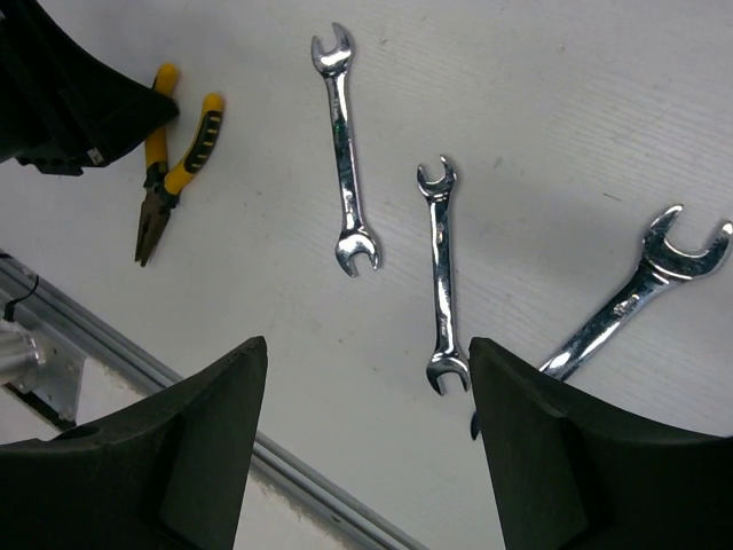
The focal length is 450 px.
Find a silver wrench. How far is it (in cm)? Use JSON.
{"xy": [357, 240], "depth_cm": 29.8}
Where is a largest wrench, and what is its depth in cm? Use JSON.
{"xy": [665, 268], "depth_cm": 23.0}
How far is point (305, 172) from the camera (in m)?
0.31
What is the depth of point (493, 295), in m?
0.27
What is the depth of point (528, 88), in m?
0.24
